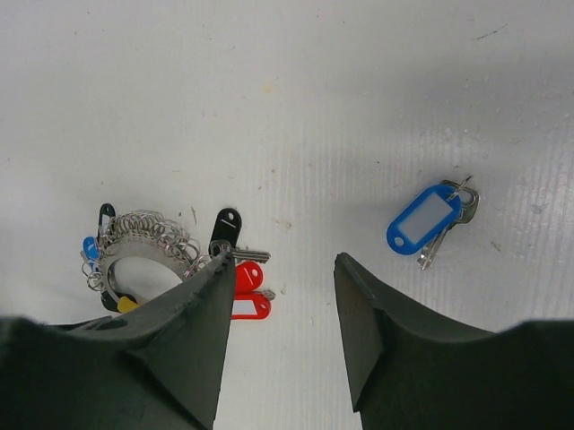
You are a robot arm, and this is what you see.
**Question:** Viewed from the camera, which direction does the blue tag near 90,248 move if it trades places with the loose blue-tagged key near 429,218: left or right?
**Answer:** right

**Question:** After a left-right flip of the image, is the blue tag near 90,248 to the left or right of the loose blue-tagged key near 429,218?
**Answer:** right

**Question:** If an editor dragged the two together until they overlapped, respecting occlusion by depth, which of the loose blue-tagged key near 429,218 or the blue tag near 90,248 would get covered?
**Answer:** the blue tag

